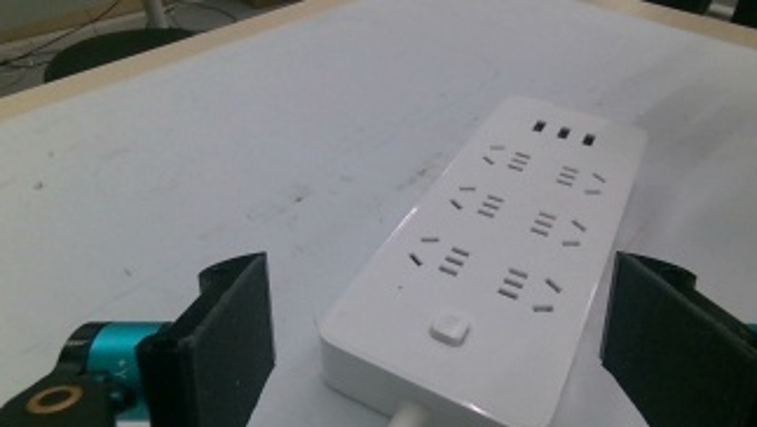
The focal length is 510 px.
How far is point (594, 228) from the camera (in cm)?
22.7
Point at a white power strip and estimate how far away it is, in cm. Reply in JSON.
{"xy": [453, 322], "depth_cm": 18.4}
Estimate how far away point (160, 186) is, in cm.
28.9
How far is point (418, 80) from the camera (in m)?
0.390
